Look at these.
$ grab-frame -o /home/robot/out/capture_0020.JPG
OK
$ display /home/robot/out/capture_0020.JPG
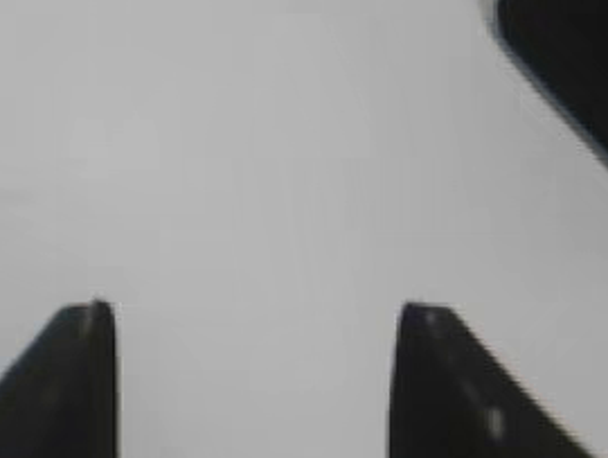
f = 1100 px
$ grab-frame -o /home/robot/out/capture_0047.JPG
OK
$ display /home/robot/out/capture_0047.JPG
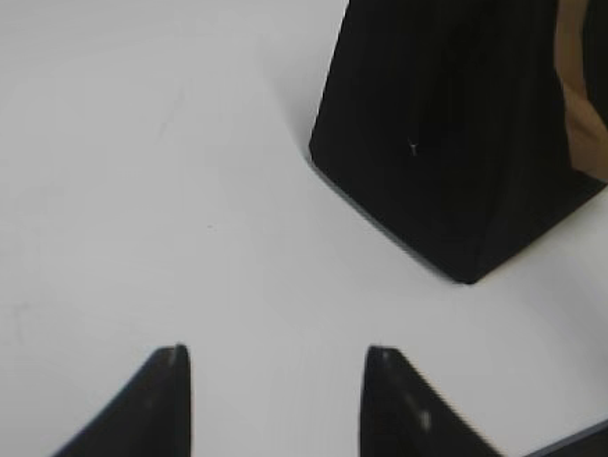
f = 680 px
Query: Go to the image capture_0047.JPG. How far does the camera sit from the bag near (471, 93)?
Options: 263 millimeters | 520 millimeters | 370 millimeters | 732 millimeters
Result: 370 millimeters
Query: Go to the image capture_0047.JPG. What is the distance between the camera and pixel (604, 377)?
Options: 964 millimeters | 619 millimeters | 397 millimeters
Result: 397 millimeters
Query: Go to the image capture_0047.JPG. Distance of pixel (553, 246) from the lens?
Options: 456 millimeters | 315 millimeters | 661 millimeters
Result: 456 millimeters
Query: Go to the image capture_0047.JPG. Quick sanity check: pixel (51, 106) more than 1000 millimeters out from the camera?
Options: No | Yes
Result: No
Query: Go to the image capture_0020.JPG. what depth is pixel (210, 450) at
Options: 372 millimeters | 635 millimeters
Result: 372 millimeters
